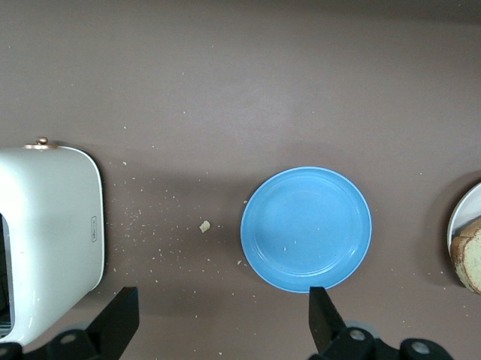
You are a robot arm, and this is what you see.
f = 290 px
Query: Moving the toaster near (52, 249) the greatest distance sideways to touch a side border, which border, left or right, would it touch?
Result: right
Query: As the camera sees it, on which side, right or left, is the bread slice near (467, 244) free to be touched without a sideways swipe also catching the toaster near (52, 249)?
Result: right
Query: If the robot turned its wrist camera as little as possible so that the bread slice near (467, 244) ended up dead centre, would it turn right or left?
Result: right
